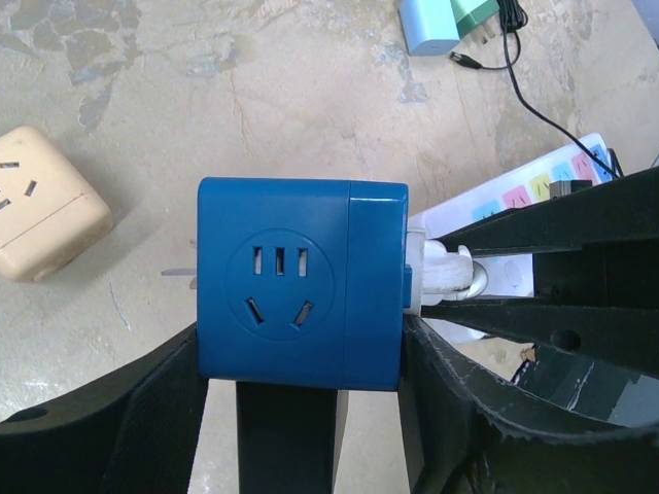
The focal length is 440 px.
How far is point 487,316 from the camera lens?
0.548ft

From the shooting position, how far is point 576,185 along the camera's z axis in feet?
0.65

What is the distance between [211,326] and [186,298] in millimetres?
173

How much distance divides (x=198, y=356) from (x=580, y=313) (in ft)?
0.40

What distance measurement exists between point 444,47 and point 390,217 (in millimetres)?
319

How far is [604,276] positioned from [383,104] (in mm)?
248

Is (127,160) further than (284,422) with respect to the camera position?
Yes

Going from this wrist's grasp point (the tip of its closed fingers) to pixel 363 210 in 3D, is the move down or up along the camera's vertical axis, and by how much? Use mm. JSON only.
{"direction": "up", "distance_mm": 35}

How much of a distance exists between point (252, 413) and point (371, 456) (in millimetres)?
221

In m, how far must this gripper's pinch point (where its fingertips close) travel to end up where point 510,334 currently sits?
0.08

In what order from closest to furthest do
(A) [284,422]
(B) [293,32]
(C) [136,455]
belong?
(C) [136,455]
(A) [284,422]
(B) [293,32]

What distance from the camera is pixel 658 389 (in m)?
0.46

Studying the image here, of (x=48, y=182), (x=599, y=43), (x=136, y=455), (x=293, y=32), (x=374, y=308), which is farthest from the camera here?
(x=599, y=43)

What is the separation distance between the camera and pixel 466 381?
0.09 meters

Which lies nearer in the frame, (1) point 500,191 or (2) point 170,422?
(2) point 170,422

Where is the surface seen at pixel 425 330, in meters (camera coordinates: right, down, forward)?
(0.028, 0.024, 0.128)

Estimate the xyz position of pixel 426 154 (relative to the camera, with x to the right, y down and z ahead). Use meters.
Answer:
(0.083, -0.078, 0.377)

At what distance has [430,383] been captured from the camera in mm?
103

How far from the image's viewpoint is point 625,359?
0.13 m

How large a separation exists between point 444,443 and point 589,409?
0.41 m

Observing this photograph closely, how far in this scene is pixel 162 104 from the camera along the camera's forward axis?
0.958 ft

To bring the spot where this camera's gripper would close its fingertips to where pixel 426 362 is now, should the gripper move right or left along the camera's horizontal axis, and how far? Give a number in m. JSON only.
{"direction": "right", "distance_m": 0.030}

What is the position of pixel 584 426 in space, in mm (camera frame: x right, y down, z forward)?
(34, 24, 58)

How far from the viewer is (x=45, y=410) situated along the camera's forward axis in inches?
2.98

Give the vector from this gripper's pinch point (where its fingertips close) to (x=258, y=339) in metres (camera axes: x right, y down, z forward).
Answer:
(-0.013, 0.000, -0.027)

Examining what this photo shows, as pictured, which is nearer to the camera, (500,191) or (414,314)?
(414,314)

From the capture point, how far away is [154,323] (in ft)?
0.91
